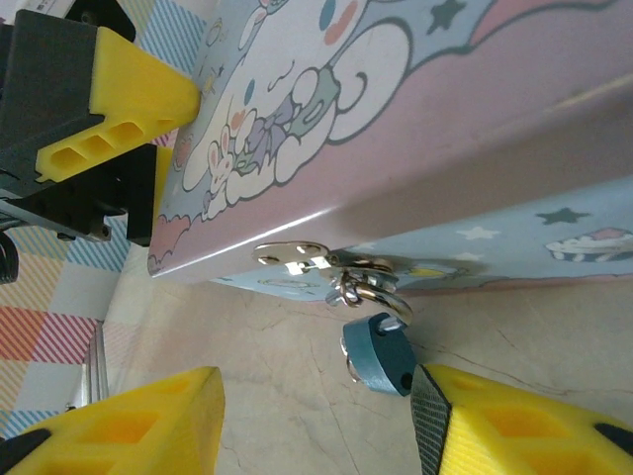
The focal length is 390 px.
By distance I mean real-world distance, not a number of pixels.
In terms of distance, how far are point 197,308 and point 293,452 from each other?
0.161 metres

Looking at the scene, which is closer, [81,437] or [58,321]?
[81,437]

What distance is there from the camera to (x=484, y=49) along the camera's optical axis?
4.5 cm

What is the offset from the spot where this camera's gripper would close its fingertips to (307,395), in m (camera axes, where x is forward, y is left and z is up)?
(0.075, 0.004, -0.032)

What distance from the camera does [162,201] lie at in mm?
156

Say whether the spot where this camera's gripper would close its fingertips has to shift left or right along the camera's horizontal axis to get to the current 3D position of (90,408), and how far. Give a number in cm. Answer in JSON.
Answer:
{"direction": "left", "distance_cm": 4.3}

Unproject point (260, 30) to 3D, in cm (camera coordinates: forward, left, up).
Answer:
(11.4, 1.5, 6.1)

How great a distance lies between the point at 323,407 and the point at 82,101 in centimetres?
14.3

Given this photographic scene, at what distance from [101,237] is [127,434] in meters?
0.173

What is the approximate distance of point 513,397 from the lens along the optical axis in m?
0.072

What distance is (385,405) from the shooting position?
133 millimetres

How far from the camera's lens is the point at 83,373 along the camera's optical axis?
605 mm

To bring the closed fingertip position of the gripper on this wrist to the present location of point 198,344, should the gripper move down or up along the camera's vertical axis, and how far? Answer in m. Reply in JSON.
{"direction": "down", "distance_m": 0.041}

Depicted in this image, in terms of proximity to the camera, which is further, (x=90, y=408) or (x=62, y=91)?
(x=62, y=91)

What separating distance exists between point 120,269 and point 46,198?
524mm

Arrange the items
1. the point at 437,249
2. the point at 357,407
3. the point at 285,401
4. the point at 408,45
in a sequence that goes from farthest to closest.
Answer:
the point at 285,401
the point at 357,407
the point at 437,249
the point at 408,45

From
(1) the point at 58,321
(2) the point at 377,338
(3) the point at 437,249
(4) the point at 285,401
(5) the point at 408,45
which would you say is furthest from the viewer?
(1) the point at 58,321

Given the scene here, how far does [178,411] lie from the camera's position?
0.070 metres

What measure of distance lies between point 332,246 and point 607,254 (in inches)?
2.10

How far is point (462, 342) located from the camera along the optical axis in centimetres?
11.7

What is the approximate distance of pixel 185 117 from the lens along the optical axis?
14.7cm

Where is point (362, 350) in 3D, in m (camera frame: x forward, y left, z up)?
(0.115, -0.015, -0.033)

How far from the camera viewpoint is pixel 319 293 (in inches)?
5.76

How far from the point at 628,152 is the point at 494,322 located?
80 mm

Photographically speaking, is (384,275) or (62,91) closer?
(384,275)

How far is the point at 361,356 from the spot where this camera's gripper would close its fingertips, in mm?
27

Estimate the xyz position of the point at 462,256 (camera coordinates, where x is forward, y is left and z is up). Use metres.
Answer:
(0.086, -0.033, -0.004)
